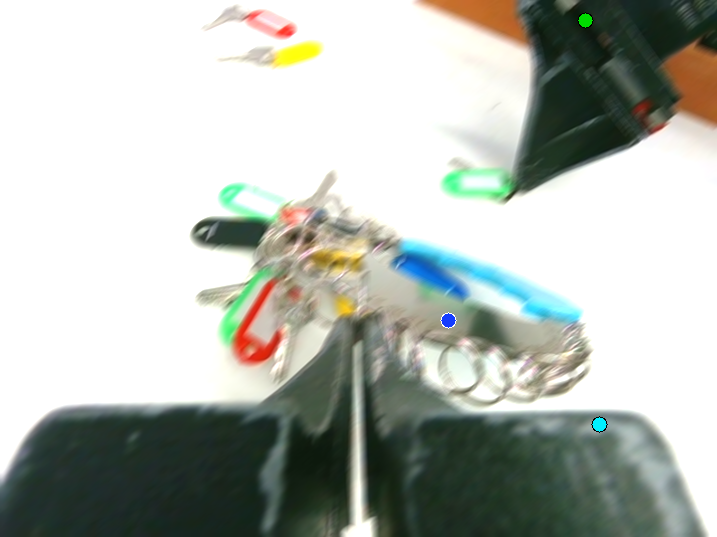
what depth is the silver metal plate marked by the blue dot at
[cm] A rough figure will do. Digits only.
18
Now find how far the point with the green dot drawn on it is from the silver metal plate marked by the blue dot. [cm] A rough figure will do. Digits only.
16
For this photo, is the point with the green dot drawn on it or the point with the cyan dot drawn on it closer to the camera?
point with the cyan dot drawn on it
